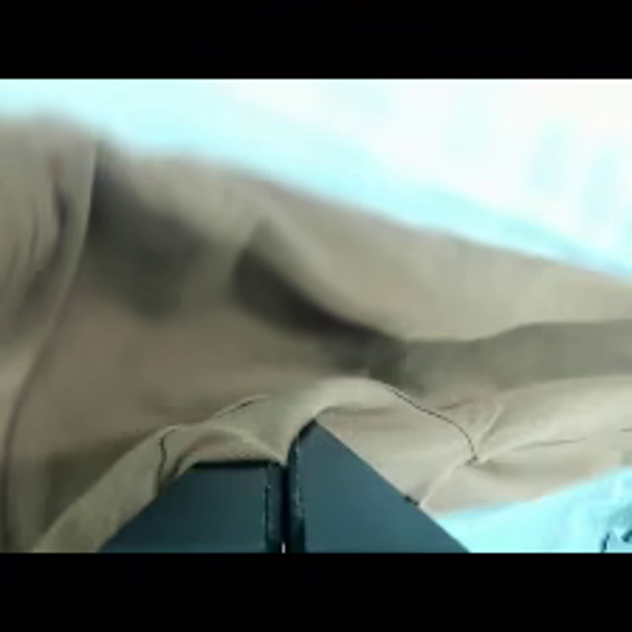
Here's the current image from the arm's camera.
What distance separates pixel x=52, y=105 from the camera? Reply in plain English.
The camera sees pixel x=52, y=105 at a depth of 17.8 cm.
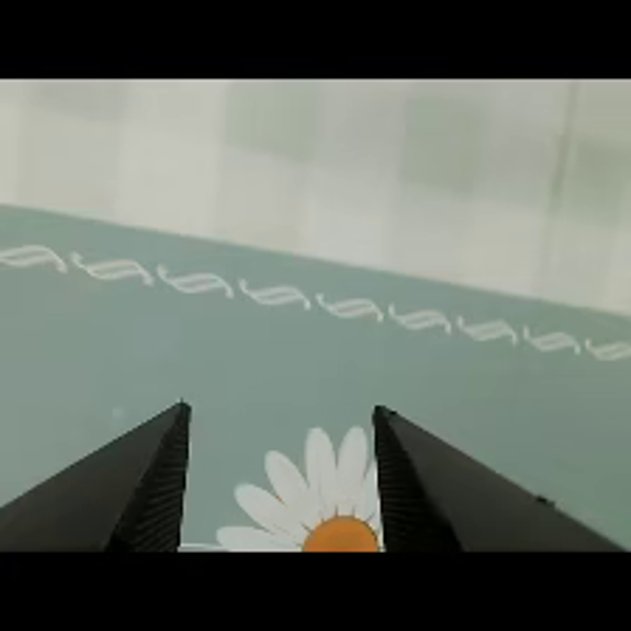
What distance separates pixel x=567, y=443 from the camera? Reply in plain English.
The camera sees pixel x=567, y=443 at a depth of 34.1 cm.
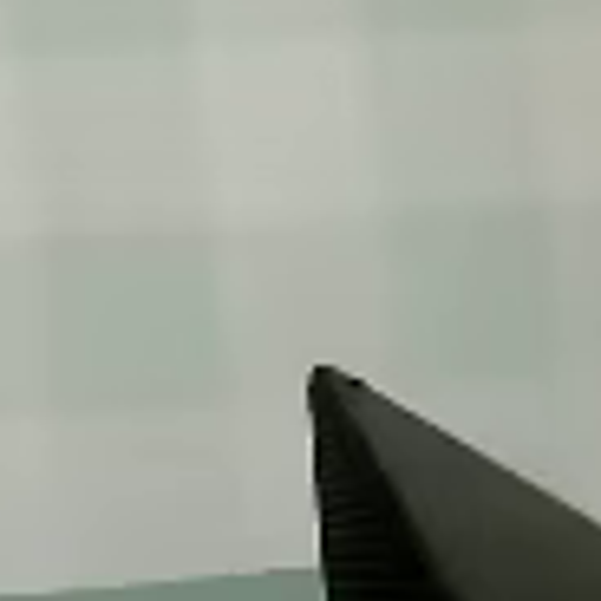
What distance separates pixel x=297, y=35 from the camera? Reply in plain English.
The camera sees pixel x=297, y=35 at a depth of 34.3 cm.
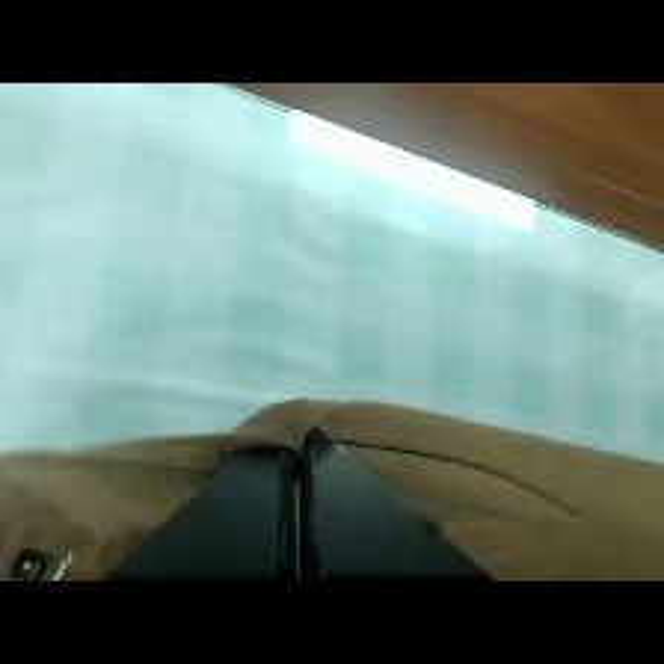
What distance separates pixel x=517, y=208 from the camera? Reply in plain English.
The camera sees pixel x=517, y=208 at a depth of 57.4 cm.
